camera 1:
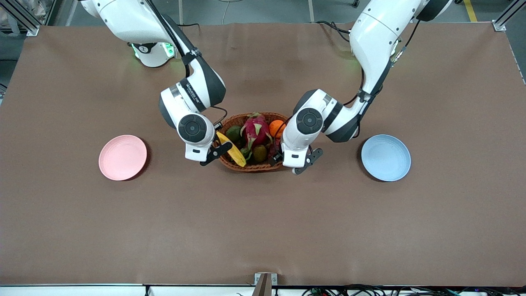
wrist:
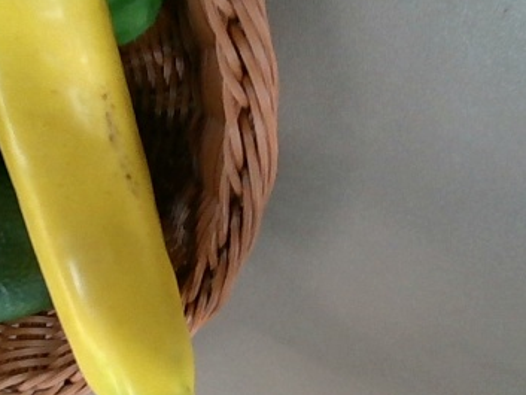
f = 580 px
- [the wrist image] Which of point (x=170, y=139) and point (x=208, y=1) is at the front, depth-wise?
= point (x=208, y=1)
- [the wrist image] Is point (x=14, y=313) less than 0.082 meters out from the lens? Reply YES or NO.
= NO
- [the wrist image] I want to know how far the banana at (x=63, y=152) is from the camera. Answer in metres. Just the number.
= 0.138
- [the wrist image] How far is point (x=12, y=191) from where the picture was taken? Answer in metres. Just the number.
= 0.188
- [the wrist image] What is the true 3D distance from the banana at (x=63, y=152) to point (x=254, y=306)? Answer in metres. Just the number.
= 0.151
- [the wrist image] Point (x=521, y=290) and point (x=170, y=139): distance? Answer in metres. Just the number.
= 0.166
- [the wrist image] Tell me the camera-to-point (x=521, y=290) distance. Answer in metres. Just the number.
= 0.254
